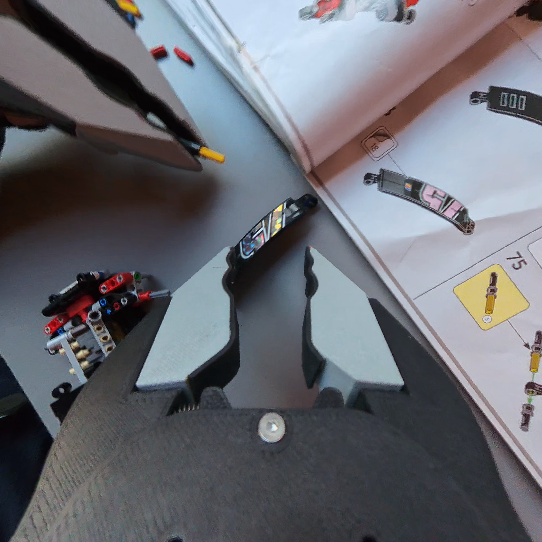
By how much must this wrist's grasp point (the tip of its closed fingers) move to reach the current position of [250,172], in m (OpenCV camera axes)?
(-0.014, -0.056, 0.008)

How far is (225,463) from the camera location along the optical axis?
0.044m

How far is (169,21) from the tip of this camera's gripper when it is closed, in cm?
18.8

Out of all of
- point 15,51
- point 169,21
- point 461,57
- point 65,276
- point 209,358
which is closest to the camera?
point 209,358

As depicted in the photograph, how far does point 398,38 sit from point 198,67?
13.4 cm

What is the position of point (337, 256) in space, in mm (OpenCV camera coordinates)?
(44, -10, 150)

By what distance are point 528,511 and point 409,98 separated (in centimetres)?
25.0

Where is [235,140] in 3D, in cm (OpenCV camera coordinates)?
(-2.6, -9.3, 16.2)

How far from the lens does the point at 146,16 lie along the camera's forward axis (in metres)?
0.173

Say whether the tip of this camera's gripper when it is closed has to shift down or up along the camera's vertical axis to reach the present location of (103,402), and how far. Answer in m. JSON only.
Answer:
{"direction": "down", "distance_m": 0.047}

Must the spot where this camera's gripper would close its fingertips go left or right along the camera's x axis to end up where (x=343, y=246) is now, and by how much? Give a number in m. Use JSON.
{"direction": "right", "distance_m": 0.048}

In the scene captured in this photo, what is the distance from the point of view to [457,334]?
133 millimetres

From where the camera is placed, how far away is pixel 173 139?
13.1cm

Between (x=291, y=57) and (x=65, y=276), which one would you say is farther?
(x=65, y=276)

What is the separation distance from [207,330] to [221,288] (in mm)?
23

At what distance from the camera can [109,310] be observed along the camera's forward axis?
16.3cm

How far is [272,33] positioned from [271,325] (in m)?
0.170

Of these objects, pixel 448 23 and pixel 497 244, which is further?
pixel 497 244

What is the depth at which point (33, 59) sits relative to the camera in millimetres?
97

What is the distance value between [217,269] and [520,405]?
18.4cm

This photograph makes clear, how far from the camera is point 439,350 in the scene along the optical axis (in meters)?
0.136

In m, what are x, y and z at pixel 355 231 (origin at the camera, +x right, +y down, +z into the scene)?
(0.053, -0.025, 0.142)

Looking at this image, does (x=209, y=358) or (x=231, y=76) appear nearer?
(x=209, y=358)

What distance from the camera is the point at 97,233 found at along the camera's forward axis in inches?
7.65

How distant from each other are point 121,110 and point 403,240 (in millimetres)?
169

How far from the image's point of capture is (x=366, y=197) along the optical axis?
0.141 meters

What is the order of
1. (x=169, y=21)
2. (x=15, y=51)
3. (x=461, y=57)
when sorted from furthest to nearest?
(x=169, y=21)
(x=461, y=57)
(x=15, y=51)
